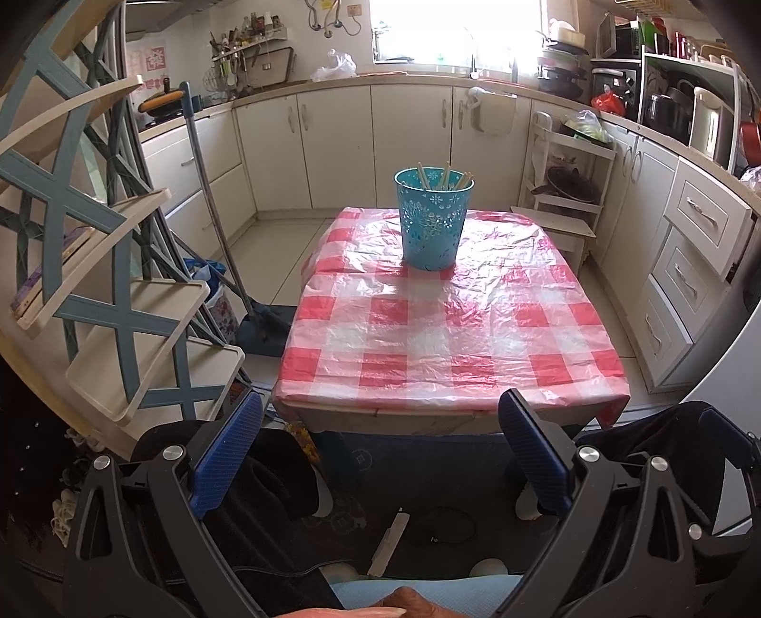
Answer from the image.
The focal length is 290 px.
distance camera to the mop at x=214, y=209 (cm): 56.6
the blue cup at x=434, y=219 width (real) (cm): 11.3
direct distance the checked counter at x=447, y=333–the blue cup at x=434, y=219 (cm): 17.9
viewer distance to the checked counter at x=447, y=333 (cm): 41.0
